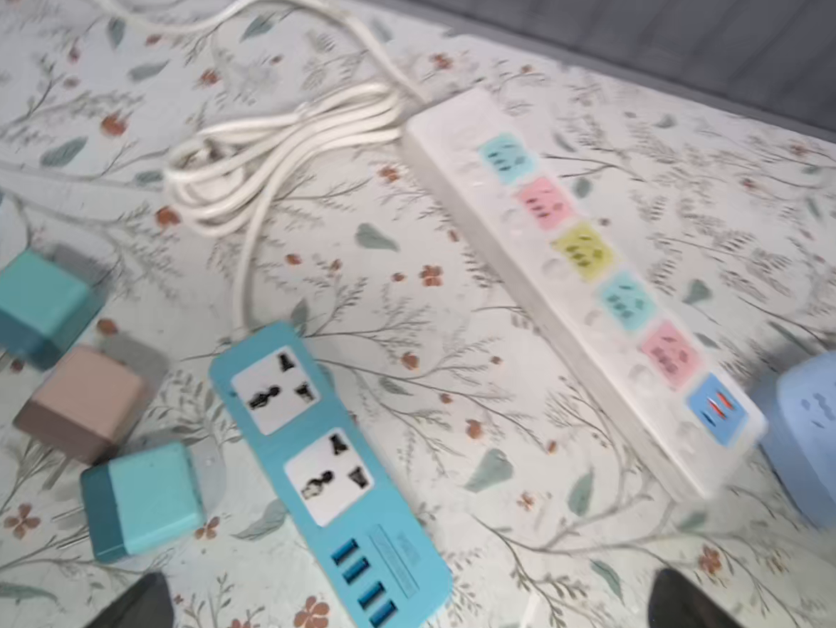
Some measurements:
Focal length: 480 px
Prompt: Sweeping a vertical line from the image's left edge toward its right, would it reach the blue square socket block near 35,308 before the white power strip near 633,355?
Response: yes

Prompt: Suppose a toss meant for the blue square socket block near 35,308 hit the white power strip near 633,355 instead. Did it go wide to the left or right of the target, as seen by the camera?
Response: right

